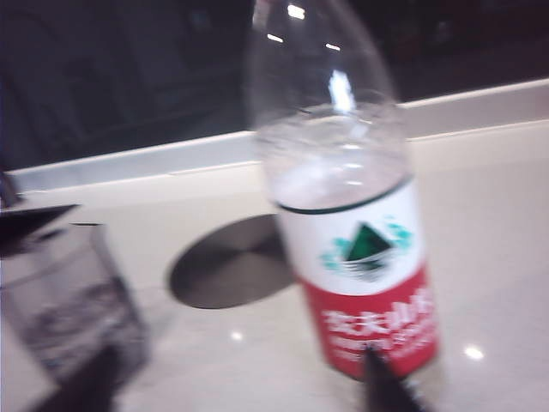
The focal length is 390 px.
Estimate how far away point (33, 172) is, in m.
0.829
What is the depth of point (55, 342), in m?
0.237
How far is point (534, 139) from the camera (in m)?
0.514
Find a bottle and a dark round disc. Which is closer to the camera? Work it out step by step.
Bottle: at (324, 113), depth ≈ 14.8 cm
Dark round disc: at (235, 266), depth ≈ 37.6 cm
Depths: 14.8 < 37.6
Closer: bottle
